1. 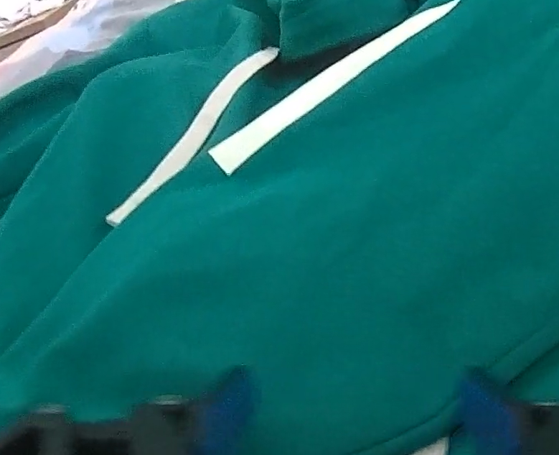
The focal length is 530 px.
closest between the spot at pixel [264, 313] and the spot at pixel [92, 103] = The spot at pixel [264, 313].
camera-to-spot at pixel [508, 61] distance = 25.3 cm.
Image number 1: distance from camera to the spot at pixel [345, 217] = 21.6 cm.
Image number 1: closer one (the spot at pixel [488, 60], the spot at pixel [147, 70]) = The spot at pixel [488, 60].
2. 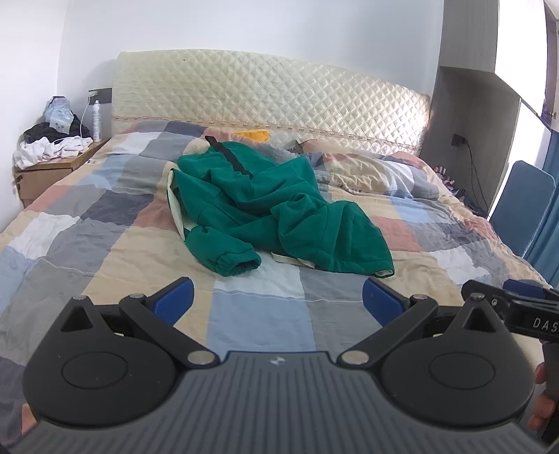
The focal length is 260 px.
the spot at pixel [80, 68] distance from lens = 96.7 cm.
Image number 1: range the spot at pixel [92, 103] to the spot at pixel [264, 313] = 21.4 cm.
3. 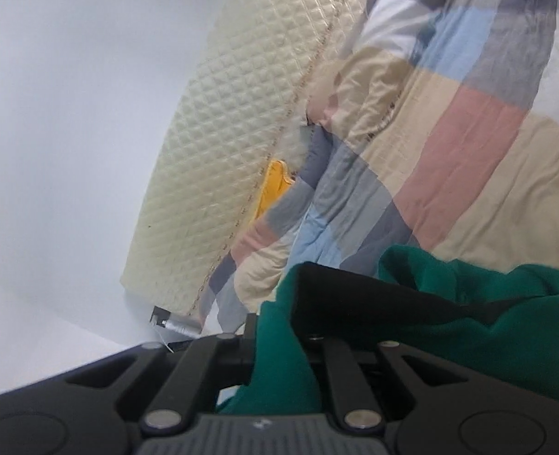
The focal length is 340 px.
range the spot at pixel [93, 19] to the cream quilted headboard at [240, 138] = 78.7 cm.
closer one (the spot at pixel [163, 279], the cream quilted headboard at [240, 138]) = The cream quilted headboard at [240, 138].
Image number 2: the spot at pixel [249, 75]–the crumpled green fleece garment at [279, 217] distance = 90.6 cm.
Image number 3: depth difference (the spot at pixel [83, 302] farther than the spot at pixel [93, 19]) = 53.6 cm.
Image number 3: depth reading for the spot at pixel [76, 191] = 129.9 cm.
